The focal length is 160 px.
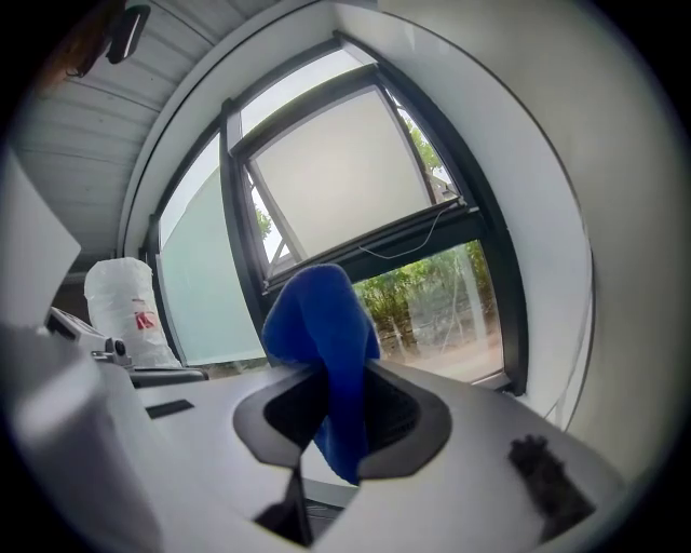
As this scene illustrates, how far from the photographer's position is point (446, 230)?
44.5 centimetres

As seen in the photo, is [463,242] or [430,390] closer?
[430,390]

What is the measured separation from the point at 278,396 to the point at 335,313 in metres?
0.053

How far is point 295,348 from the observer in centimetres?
10.0

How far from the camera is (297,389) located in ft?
0.212

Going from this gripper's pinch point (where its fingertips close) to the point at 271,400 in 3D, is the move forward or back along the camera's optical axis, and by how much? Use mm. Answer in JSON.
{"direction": "back", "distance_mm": 54}

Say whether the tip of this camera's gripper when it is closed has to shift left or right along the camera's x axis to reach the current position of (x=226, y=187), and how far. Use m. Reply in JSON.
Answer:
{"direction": "left", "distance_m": 0.582}

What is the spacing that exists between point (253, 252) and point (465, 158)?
85.7 centimetres

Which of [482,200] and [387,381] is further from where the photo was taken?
[482,200]

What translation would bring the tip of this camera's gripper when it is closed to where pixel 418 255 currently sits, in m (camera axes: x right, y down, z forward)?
(0.223, -0.121, 0.371)

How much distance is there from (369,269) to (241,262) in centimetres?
53.3

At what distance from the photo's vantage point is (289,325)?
0.335ft

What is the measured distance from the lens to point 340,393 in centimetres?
8.4

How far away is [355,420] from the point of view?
0.273 ft

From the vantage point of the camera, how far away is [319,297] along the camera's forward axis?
3.92 inches

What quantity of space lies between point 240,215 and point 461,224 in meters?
0.869

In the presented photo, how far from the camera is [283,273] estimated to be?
23.72 inches

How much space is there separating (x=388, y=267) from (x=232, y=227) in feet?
2.224

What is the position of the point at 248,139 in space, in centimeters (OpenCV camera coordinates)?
(-51.3, -71.4, 61.7)

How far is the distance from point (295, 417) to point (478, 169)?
0.642m

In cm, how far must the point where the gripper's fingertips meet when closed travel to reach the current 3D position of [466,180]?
58.6

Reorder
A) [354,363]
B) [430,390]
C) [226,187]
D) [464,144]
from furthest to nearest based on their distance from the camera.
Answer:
1. [226,187]
2. [464,144]
3. [354,363]
4. [430,390]

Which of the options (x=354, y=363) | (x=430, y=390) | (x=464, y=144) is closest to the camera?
(x=430, y=390)

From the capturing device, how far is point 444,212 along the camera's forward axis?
1.414ft

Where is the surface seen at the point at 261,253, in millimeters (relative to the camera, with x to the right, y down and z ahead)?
(-384, -109, 673)

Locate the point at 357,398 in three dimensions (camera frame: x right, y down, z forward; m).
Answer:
(0.006, 0.072, 0.084)

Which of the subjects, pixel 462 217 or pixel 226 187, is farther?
pixel 226 187
